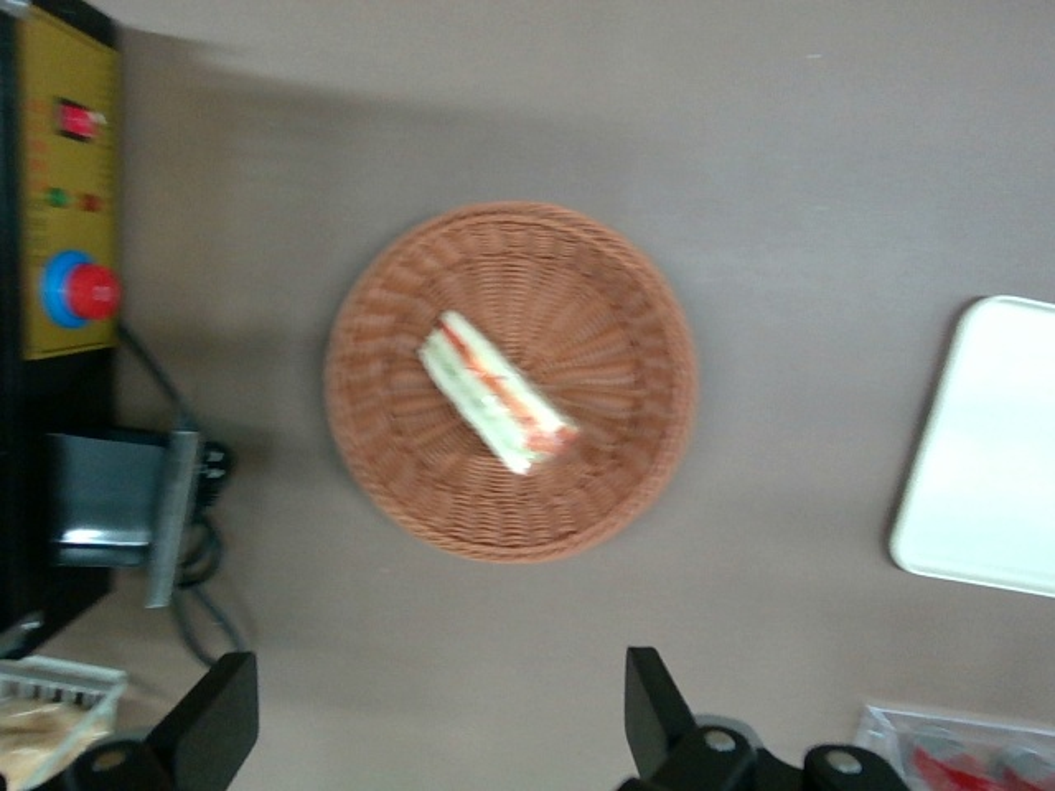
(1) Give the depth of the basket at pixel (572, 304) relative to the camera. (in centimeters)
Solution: 54.1 centimeters
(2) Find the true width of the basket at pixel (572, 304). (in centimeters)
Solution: 29.8 centimeters
